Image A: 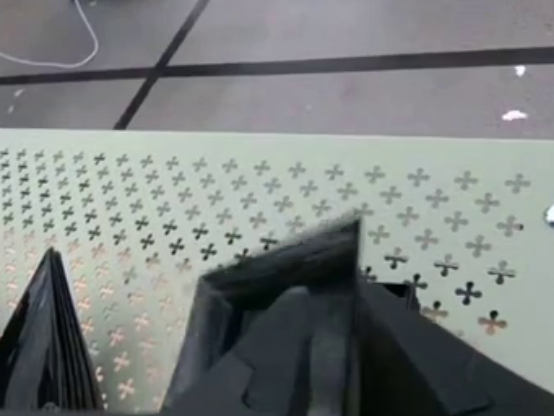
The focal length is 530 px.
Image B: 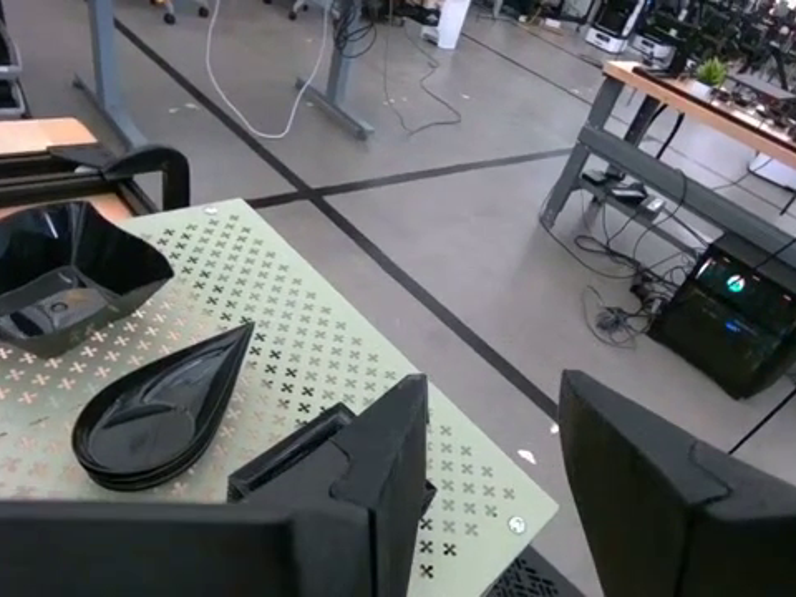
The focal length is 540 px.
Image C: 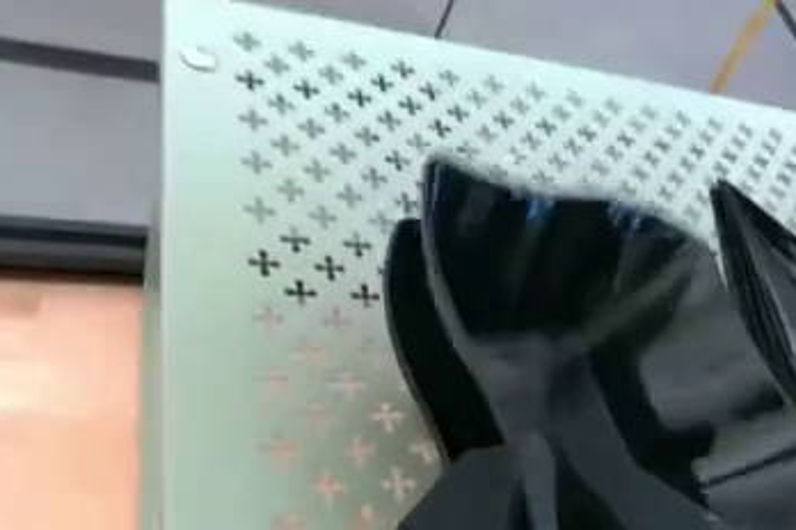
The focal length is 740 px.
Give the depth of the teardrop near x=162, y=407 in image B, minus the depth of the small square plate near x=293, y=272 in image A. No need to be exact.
4 in

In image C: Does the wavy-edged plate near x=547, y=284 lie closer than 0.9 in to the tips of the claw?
no

